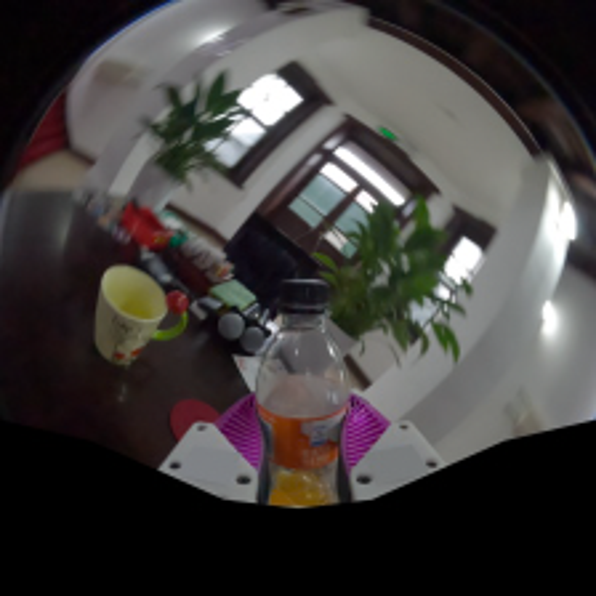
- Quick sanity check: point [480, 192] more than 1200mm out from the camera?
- Yep
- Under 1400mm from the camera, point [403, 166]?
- Nope
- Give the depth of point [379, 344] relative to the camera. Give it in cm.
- Roughly 288.6cm
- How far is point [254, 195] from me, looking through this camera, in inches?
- Roughly 116.1in
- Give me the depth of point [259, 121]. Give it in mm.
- Roughly 2471mm
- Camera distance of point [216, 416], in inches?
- Roughly 11.3in
